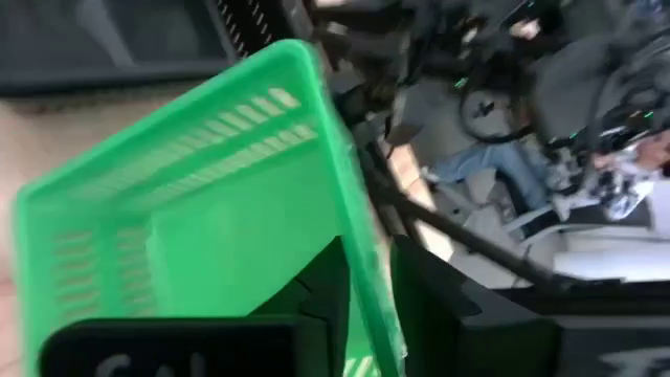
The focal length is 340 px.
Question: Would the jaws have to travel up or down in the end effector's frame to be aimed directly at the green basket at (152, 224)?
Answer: down

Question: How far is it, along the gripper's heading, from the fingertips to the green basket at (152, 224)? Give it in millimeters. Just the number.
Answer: 68

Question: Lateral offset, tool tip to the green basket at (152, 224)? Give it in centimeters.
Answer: 11.1 to the left

